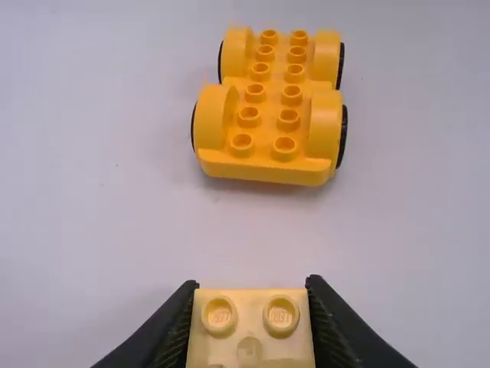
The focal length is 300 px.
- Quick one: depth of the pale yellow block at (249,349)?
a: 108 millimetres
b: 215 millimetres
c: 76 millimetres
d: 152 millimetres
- c: 76 millimetres
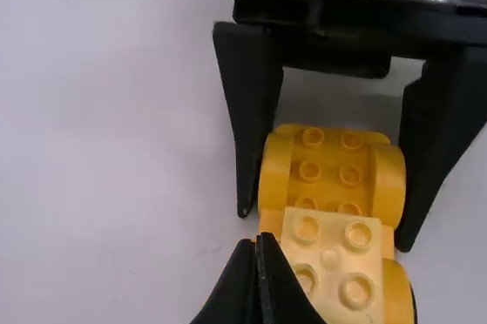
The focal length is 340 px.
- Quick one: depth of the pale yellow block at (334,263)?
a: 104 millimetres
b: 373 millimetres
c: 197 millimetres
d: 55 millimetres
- a: 104 millimetres
